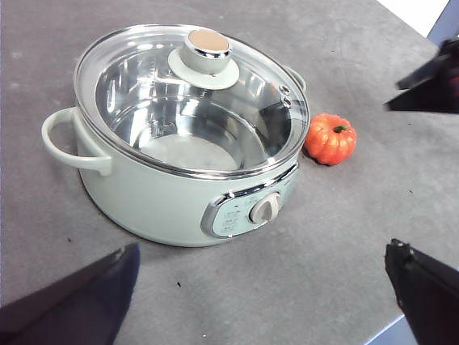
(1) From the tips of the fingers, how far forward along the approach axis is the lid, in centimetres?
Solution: Approximately 37.7 cm.
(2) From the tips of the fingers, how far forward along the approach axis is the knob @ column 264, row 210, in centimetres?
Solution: Approximately 22.6 cm.
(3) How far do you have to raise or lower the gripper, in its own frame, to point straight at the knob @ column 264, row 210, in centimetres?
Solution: 9.1 cm down.
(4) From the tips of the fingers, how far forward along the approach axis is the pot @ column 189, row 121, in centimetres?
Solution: Approximately 39.0 cm.
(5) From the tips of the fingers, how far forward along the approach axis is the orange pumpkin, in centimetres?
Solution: Approximately 42.0 cm.
